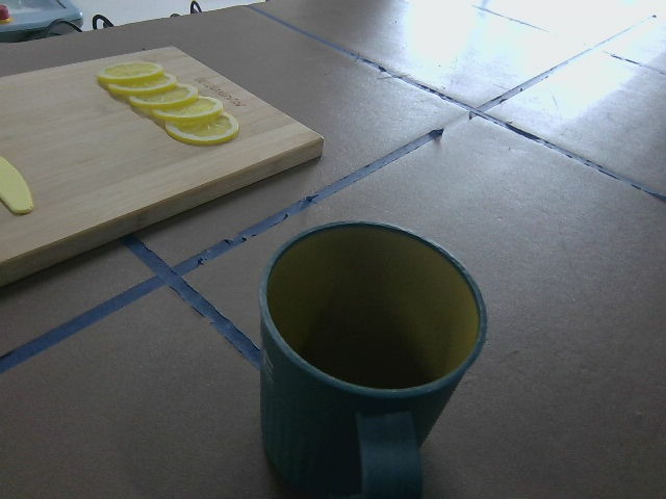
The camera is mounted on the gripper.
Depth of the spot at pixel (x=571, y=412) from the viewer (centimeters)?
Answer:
Maybe 26.2 cm.
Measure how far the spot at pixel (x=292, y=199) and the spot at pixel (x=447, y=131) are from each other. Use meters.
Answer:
Somewhere around 0.208 m.
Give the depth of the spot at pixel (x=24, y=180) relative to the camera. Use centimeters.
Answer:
Roughly 32.3 cm.
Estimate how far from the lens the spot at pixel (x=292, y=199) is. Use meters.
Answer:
Roughly 0.374 m from the viewpoint.
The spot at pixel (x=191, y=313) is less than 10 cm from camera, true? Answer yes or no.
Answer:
No
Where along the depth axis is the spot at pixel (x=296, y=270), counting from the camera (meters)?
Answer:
Estimated at 0.200 m.
